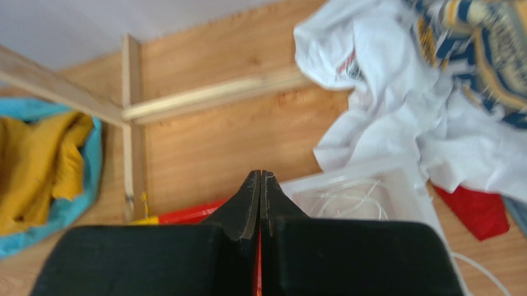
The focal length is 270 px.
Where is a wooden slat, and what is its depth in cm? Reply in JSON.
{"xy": [22, 73], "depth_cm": 22.2}
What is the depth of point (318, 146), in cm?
31.8
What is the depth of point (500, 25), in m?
0.17
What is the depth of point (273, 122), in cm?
34.1
